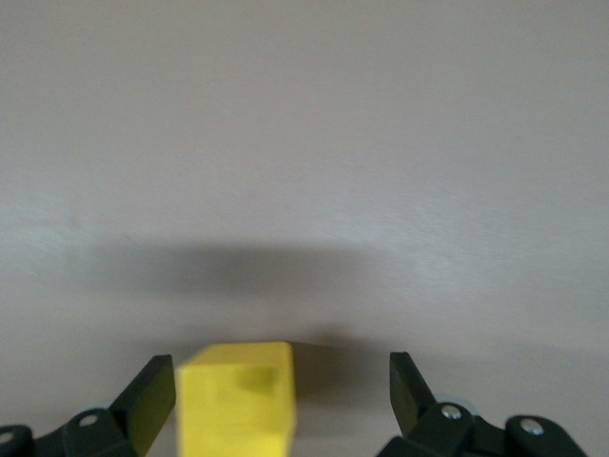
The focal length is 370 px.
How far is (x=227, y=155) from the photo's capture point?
0.236 meters

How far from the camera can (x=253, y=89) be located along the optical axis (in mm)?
239

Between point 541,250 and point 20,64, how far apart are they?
0.363m

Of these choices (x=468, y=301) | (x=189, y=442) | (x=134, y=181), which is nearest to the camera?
(x=189, y=442)

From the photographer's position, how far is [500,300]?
0.710 feet

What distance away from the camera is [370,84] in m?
0.234

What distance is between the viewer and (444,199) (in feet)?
0.735

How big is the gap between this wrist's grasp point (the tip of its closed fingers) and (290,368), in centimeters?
6.2

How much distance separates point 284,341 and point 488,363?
121 millimetres

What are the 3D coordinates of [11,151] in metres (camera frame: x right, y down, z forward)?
(-0.199, -0.053, 0.246)

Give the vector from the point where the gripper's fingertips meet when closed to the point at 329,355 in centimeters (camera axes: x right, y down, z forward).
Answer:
(2.4, 1.6, 5.7)

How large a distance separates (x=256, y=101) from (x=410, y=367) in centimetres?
18.3

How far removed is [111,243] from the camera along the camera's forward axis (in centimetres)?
23.6

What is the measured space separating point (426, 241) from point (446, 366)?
0.074 m

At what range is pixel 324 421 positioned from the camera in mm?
217

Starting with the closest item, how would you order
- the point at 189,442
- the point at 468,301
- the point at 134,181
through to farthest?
1. the point at 189,442
2. the point at 468,301
3. the point at 134,181

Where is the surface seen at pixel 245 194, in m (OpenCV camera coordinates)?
(-0.038, -0.022, 0.233)

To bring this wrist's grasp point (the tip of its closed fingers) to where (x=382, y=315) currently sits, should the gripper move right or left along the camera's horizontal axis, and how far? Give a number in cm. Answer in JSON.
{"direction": "right", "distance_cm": 5.6}

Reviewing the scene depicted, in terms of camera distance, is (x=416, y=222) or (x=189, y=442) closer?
(x=189, y=442)

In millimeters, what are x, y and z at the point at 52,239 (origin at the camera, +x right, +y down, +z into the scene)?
(-166, 6, 239)

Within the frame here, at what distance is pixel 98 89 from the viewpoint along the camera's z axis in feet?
0.809

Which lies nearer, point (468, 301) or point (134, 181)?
point (468, 301)

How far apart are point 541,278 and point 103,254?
271 mm

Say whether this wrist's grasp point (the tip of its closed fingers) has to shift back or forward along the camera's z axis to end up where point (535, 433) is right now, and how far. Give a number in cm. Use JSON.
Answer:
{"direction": "back", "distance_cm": 7.0}

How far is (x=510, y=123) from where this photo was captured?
0.225 m

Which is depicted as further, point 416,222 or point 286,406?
point 416,222

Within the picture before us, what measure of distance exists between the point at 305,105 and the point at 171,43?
0.335 feet
